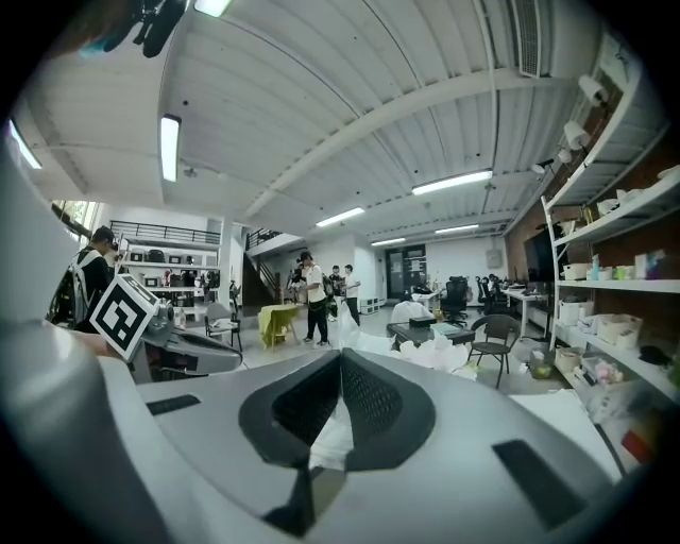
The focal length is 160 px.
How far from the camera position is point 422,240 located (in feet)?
16.62

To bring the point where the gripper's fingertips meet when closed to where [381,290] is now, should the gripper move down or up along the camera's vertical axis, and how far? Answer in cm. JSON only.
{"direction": "down", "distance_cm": 60.5}

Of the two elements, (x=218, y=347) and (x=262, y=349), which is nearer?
(x=218, y=347)

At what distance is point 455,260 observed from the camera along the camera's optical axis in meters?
4.66

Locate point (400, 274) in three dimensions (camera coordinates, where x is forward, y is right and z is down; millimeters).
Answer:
(5313, 2038, 94)

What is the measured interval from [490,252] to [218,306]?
287.36 inches

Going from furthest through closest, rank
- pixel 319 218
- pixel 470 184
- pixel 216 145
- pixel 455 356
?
1. pixel 319 218
2. pixel 470 184
3. pixel 216 145
4. pixel 455 356

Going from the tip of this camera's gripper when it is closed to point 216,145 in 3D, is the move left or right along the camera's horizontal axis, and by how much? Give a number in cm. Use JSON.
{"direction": "left", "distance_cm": 162.1}

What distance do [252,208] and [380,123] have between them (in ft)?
9.75

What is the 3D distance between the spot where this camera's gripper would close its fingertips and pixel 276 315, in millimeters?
2627

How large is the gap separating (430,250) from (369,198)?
319.1 cm

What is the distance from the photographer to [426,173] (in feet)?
7.52

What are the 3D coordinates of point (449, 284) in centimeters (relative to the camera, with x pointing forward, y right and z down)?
(352.1, 269.9, 30.3)

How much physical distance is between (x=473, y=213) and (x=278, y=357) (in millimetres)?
5651

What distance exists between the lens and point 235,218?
3394 mm

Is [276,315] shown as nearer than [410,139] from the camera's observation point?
No

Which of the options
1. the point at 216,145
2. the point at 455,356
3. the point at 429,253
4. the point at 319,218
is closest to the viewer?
the point at 455,356

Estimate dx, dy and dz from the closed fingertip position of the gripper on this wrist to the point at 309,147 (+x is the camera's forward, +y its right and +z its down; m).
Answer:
(1.715, -0.404, -1.726)

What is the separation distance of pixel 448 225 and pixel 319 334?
4702 millimetres

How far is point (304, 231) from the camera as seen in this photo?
4.98 m

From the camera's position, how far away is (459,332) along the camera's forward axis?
3.763ft

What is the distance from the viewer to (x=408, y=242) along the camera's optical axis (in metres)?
5.23

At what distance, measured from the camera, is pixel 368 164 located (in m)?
2.18

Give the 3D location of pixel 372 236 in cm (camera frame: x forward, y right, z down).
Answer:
(554.4, 112.8, -125.5)

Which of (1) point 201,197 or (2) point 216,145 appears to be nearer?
(2) point 216,145

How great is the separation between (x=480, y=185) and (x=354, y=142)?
2.62 m

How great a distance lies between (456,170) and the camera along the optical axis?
2.08 metres
